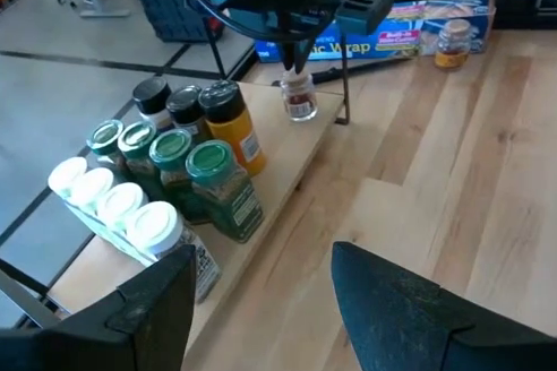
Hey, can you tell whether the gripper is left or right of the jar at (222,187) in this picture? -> right
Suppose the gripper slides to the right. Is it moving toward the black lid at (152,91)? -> No.
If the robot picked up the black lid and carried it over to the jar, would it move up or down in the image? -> down
